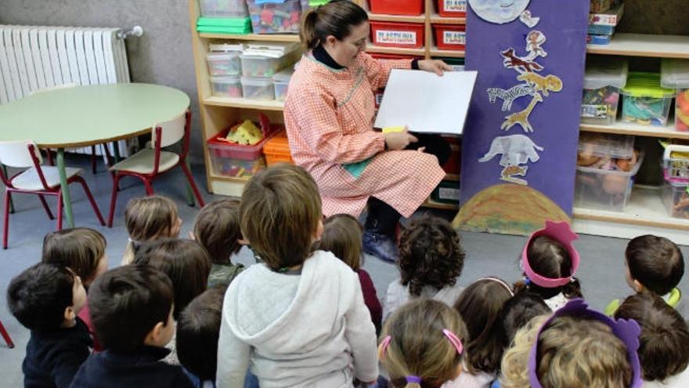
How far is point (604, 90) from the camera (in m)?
3.084
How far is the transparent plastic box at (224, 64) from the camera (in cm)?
370.9
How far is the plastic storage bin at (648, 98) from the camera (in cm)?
307.0
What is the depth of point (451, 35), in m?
3.215
